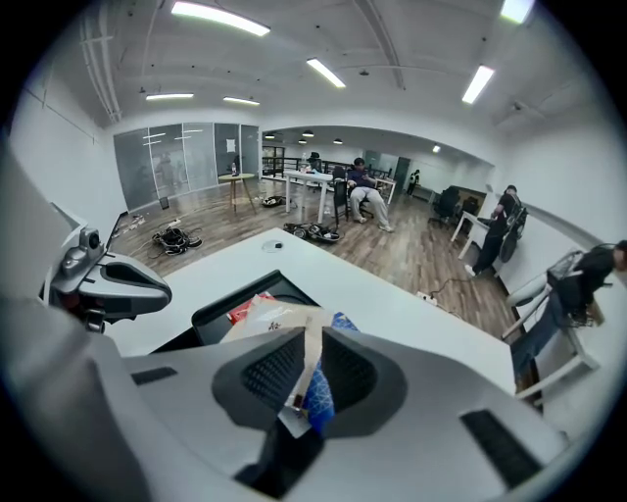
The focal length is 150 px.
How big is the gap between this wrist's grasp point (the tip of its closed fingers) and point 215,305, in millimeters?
126

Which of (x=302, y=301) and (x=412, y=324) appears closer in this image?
(x=302, y=301)

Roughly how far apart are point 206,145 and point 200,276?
5.527 metres

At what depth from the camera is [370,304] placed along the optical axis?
0.921 ft

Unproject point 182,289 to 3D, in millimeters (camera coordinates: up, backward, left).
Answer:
(-79, -253, 288)

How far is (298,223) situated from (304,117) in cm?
372.4

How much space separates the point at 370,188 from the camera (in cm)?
248.0

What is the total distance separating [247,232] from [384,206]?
234.5cm

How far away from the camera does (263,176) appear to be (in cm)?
506.1

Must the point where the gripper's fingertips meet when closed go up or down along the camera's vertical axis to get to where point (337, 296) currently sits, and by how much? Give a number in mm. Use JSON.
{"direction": "down", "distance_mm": 35}

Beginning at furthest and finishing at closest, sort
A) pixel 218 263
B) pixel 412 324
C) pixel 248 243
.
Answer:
pixel 248 243 → pixel 218 263 → pixel 412 324

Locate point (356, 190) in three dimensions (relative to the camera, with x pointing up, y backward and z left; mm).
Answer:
(1116, -2450, -725)

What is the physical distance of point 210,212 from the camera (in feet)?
8.225

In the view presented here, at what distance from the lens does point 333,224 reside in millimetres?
2416

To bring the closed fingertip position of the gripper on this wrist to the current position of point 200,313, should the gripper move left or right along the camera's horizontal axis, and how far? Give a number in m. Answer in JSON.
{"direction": "left", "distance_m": 0.130}

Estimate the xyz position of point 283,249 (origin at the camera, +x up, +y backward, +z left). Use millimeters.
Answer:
(12, -415, 90)

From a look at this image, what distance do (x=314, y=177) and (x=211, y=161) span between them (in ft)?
13.360

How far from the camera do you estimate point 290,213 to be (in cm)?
270.2

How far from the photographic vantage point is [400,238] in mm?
2280

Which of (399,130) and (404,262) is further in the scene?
(399,130)

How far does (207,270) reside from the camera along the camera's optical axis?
12.26 inches

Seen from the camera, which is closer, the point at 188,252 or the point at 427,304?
the point at 427,304

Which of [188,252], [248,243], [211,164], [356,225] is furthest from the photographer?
[211,164]

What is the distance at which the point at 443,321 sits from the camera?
24.4cm

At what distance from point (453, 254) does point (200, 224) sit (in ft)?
14.525

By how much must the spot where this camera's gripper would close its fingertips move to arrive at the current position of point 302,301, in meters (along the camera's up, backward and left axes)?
(-0.010, -0.083, 0.010)

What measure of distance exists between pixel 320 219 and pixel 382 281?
212.9 centimetres
